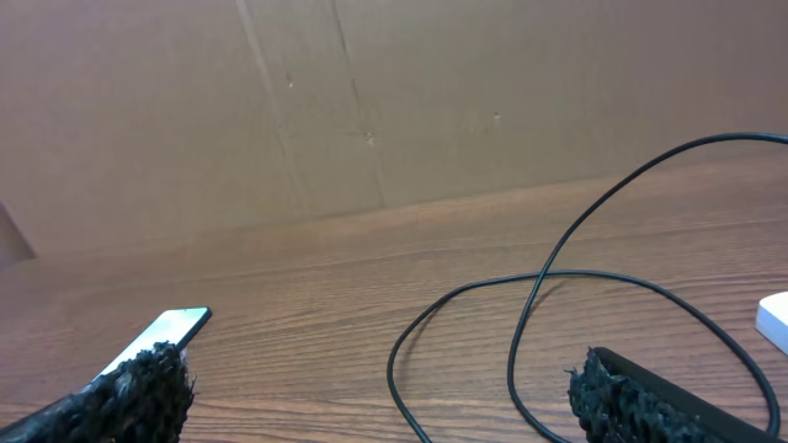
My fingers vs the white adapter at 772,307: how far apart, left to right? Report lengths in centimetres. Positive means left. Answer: -26.4
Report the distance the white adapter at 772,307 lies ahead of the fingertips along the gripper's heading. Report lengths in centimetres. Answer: 15.5
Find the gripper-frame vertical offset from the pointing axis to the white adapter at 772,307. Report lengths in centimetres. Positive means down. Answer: 9.8
